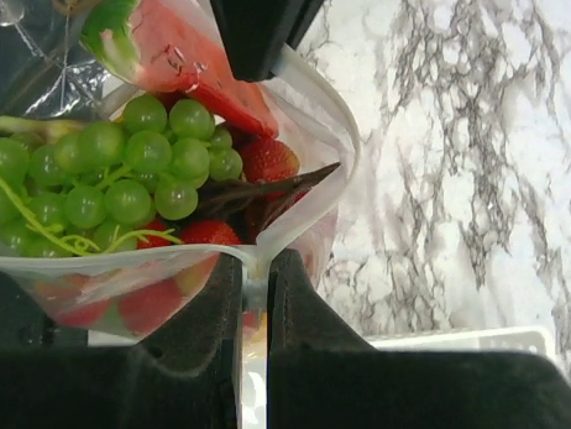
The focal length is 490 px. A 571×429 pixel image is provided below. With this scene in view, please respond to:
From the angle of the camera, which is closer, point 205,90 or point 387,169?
point 205,90

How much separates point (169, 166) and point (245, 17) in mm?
82

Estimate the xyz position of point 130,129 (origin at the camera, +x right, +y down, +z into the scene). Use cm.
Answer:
(-6.4, -3.5, 20.0)

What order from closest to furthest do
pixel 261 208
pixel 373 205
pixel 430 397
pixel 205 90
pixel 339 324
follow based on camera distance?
pixel 430 397 → pixel 339 324 → pixel 205 90 → pixel 261 208 → pixel 373 205

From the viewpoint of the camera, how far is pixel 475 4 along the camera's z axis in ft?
1.80

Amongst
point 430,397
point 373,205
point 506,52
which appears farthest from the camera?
point 506,52

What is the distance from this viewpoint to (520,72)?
1.833 ft

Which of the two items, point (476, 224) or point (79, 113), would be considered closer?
point (79, 113)

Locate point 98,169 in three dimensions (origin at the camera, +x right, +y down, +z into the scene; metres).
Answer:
(-0.076, -0.018, 0.196)

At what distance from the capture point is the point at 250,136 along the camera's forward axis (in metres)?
0.24

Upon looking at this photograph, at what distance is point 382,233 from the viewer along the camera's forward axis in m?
0.48

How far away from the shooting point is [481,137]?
53.0cm

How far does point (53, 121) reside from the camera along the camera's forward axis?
20.9cm

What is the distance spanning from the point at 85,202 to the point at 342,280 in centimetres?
30.7

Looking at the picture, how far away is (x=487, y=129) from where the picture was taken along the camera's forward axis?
53.3 cm

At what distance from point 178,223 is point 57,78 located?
3.27 inches

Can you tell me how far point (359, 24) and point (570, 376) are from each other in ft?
1.46

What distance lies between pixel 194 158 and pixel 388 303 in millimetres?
320

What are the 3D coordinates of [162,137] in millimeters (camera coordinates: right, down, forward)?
(-51, -32, 200)

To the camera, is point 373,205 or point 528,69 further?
point 528,69

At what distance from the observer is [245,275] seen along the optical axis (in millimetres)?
121

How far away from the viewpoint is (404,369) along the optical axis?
33 millimetres

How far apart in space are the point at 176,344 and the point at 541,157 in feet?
1.89
